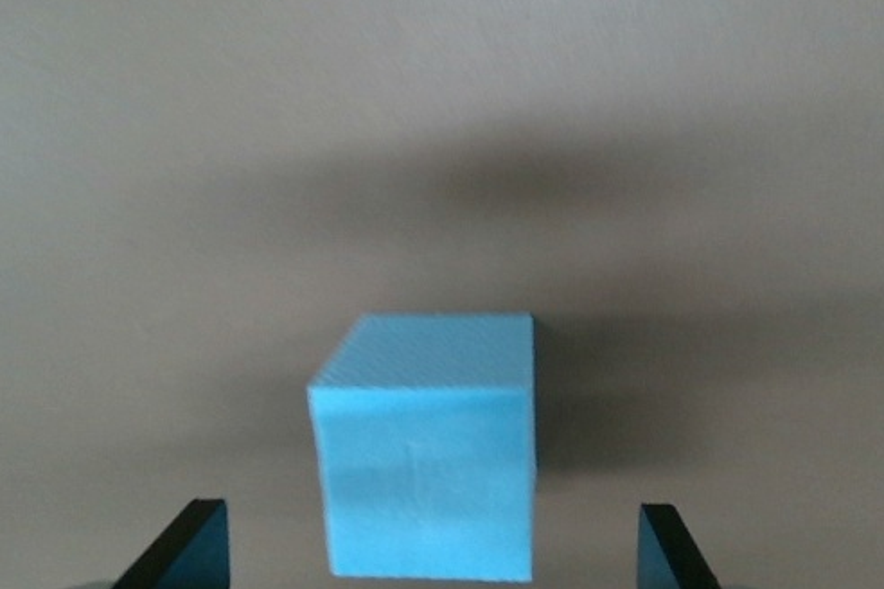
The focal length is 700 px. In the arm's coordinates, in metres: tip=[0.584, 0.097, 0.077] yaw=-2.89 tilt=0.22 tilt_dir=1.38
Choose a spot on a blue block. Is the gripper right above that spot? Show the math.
Blue block: pixel (424, 446)
Spot straight below the gripper: (449, 459)
Offset right in the picture ≈ -0.007 m
Offset up in the picture ≈ 0.004 m
Picture right, in the arm's axes = (cos(yaw), sin(yaw)) = (cos(-2.89), sin(-2.89)) = (-0.969, -0.249)
Picture up, in the arm's axes = (-sin(yaw), cos(yaw)) = (0.249, -0.969)
Move = offset right × picture right + offset up × picture up = -0.007 × (-0.969, -0.249) + 0.004 × (0.249, -0.969) = (0.008, -0.002) m
Target = tip + move = (0.584, 0.097) + (0.008, -0.002) = (0.592, 0.095) m
Length of the move = √(0.008² + (-0.002)²) = 0.008 m
Lined up (within 0.02 m)? 0.008 < 0.02, so yes
